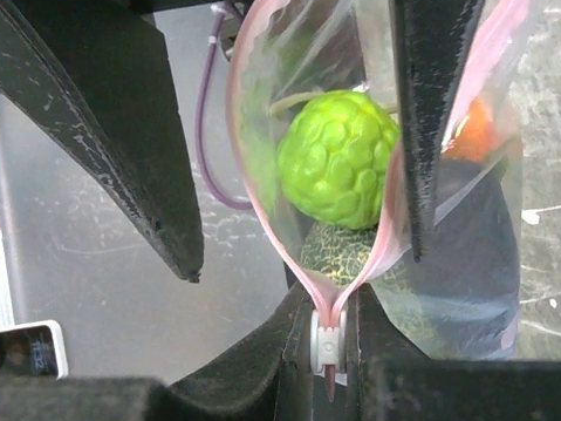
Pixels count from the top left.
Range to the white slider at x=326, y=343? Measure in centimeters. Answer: 12.2 cm
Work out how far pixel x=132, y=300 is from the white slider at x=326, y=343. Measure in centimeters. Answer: 53.1 cm
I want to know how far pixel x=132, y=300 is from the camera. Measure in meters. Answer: 0.617 m
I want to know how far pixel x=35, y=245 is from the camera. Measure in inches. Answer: 26.9 in
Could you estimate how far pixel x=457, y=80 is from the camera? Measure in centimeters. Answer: 10.1 cm
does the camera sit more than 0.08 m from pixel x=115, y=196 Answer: yep
